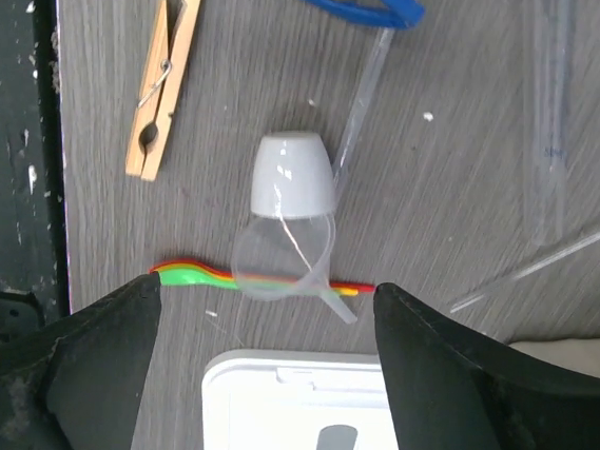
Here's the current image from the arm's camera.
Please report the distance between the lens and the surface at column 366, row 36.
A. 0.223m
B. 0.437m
A. 0.223m

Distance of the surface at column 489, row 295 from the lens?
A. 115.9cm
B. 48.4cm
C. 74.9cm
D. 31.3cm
D. 31.3cm

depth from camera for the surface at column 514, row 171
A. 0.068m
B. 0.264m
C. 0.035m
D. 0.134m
B. 0.264m

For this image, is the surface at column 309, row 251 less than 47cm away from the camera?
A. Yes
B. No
A. Yes

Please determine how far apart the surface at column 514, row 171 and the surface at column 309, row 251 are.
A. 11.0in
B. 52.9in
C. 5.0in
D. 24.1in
C. 5.0in

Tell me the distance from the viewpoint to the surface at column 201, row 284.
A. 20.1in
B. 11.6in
B. 11.6in

